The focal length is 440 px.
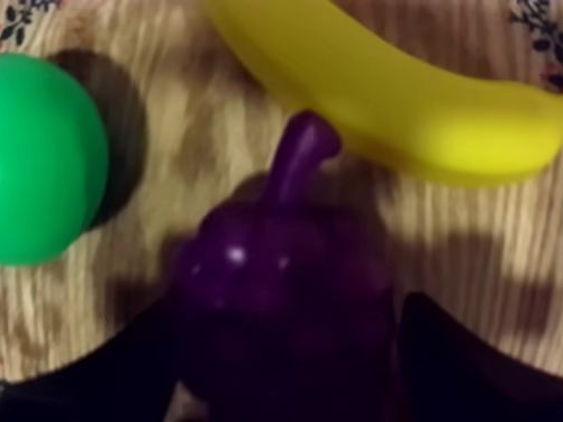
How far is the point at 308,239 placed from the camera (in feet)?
0.356

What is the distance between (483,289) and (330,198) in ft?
0.204

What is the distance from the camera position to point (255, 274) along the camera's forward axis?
0.107 metres

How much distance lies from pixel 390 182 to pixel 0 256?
0.397 ft

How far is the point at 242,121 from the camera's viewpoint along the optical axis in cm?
13.9

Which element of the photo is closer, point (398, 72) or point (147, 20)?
point (398, 72)

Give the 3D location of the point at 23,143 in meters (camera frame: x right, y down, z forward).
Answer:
(-0.064, -0.017, 0.093)

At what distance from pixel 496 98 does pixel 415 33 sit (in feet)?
0.126

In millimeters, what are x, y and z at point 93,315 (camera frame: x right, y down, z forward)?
(-72, 40, 152)

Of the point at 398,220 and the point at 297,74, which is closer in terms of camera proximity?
the point at 297,74

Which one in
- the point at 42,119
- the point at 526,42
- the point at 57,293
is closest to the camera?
the point at 42,119

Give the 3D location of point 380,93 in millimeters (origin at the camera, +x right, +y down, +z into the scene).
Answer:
(24, -29, 103)

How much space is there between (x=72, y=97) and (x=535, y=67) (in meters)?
0.143

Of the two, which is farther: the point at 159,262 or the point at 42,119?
the point at 159,262

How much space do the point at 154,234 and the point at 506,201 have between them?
120mm

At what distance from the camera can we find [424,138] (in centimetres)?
10.6

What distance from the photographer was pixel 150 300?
5.89 inches

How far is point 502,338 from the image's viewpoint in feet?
0.453

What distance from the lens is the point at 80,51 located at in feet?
0.450

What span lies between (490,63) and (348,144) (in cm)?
5.9

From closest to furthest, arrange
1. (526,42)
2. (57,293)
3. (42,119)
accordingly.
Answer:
1. (42,119)
2. (526,42)
3. (57,293)

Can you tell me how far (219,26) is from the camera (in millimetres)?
114

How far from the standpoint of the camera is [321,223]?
4.37 inches
